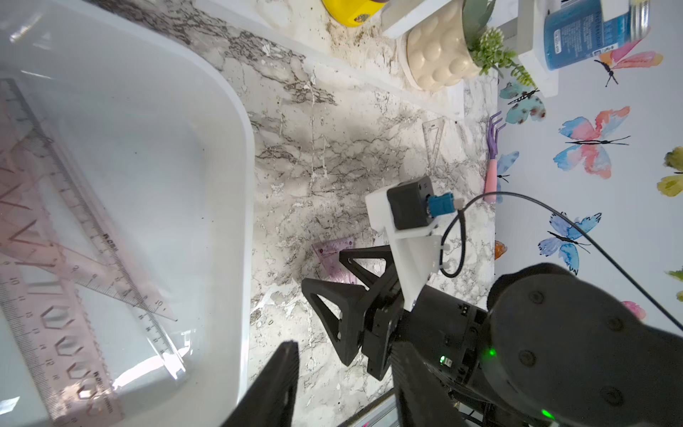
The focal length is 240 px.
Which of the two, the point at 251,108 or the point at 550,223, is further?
the point at 550,223

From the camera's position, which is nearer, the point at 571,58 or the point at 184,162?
the point at 184,162

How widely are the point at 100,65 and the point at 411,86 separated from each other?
0.348 metres

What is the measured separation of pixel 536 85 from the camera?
0.333 m

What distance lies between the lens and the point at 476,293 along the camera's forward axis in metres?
0.566

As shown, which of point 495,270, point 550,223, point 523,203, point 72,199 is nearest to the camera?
point 72,199

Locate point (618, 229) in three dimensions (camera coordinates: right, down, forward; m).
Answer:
(0.601, 0.023, 0.523)

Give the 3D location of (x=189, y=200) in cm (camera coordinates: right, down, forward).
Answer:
(-12.7, -1.3, 19.6)

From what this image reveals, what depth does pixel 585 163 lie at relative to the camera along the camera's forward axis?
0.560 metres

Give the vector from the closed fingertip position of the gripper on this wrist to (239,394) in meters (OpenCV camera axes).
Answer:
(-0.070, 0.060, 0.065)

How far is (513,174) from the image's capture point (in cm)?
66.8

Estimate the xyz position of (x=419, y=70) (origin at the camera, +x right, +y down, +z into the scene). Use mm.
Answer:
(111, -204, 354)

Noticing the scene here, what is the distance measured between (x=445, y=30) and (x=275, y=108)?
24.4 centimetres

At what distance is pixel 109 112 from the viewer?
0.164 m

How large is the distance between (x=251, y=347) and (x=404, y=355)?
0.644ft

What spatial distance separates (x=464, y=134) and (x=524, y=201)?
0.293 meters

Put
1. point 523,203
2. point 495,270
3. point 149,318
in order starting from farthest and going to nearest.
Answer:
point 495,270
point 523,203
point 149,318

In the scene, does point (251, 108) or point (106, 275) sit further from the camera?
point (251, 108)

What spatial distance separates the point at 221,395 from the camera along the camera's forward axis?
0.171 metres

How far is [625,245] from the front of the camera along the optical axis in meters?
0.515

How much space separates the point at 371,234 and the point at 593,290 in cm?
23.5

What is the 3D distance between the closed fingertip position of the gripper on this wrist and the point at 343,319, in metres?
0.096

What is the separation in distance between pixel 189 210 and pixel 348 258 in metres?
0.158

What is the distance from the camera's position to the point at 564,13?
0.948ft

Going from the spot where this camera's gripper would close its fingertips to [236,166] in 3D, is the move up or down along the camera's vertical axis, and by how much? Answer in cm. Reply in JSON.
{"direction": "up", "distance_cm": 8.4}

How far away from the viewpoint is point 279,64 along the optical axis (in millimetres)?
245

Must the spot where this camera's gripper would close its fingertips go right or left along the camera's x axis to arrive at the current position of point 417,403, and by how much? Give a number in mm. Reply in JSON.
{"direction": "right", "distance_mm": 20}
